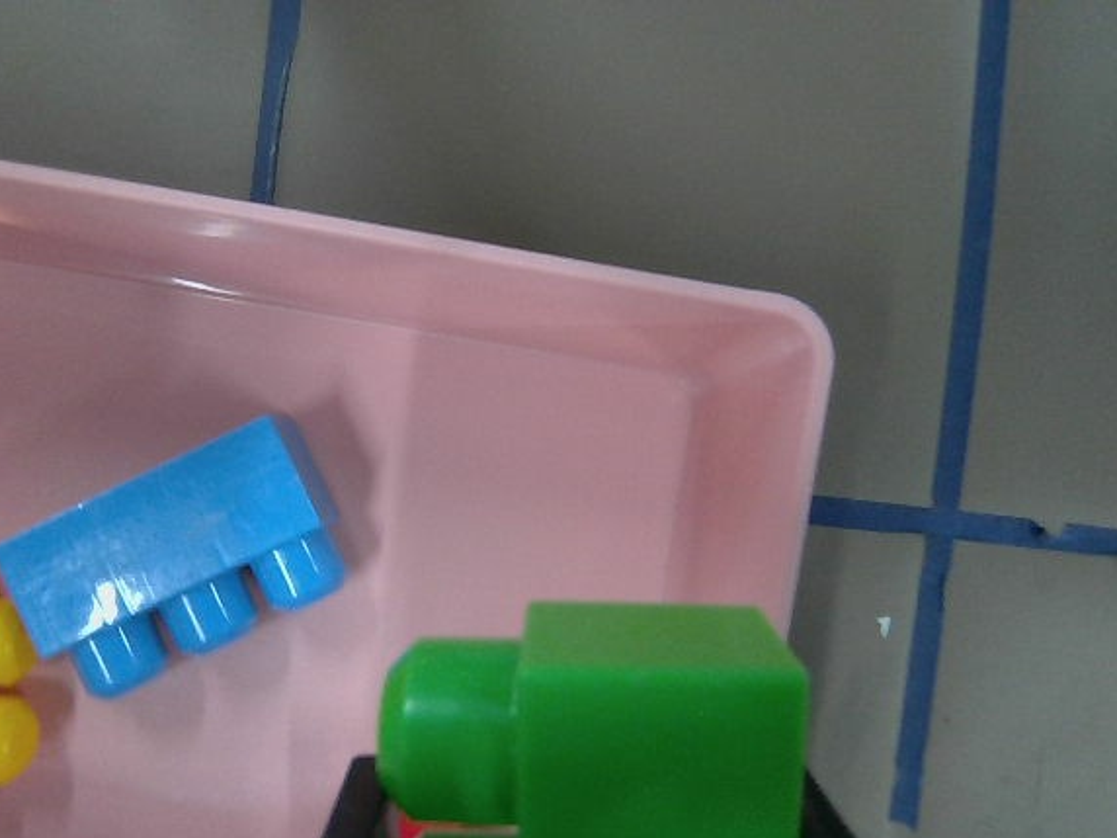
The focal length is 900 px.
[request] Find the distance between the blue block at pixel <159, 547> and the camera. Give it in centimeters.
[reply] 27.1
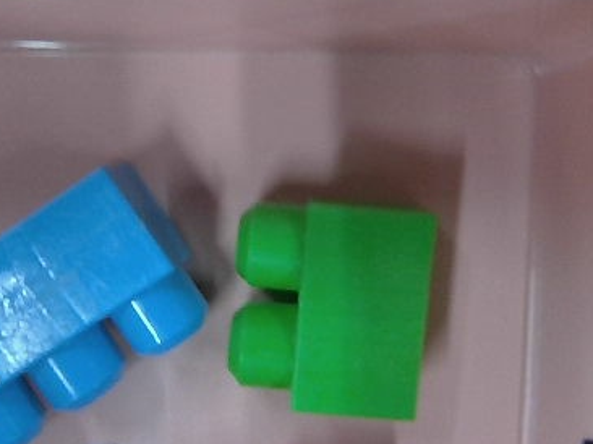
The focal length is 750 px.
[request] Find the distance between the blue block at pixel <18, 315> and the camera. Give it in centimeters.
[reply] 21.9
